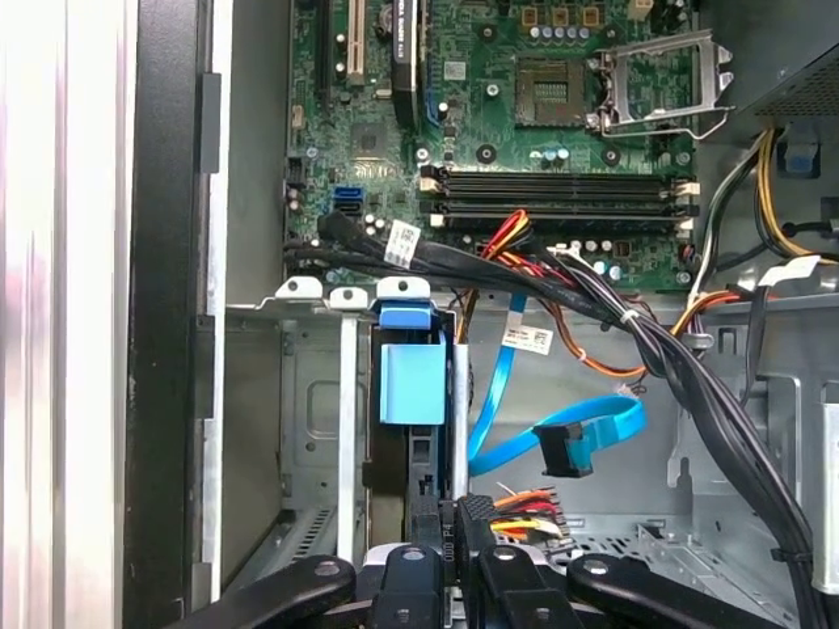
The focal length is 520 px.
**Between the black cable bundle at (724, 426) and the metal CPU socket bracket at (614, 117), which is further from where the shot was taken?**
The metal CPU socket bracket is the more distant one.

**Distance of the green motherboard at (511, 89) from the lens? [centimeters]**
It's about 31.4 centimetres away.

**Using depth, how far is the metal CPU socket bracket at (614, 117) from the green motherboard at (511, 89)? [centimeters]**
About 6.3 centimetres.

